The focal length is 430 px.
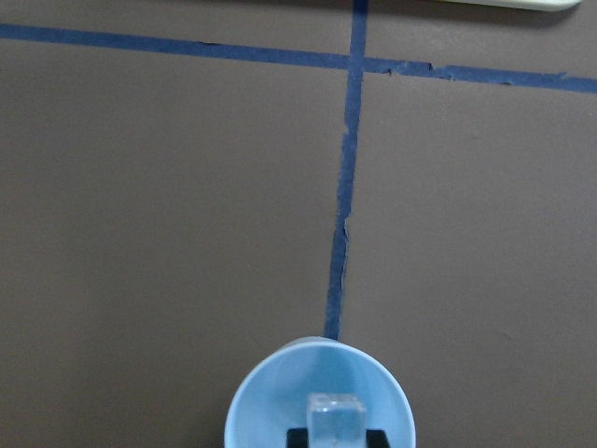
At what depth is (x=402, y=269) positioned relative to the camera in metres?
0.26

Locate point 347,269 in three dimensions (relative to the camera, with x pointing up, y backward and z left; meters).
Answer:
(-0.029, -0.264, -0.029)

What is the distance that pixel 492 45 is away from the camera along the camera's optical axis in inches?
11.00

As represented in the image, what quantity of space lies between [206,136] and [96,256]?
0.10 metres

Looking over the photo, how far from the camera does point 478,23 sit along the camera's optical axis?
281 mm

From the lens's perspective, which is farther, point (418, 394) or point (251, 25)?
point (251, 25)

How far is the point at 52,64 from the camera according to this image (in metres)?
0.28

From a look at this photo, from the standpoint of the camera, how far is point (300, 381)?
240mm

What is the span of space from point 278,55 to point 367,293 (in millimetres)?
161

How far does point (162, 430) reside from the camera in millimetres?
252

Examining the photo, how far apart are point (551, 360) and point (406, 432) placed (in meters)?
0.13

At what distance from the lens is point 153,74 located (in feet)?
0.90

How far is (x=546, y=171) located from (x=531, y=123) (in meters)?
0.03

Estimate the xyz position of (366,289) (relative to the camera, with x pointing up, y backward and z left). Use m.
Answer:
(-0.041, -0.263, -0.040)

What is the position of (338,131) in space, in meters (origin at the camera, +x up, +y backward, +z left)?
(0.058, -0.272, -0.024)

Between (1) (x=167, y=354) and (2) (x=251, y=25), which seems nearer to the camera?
(1) (x=167, y=354)

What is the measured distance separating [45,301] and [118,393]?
0.07m

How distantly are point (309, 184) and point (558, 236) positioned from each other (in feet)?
0.52

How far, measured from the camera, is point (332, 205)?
10.53 inches

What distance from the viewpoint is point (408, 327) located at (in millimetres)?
261
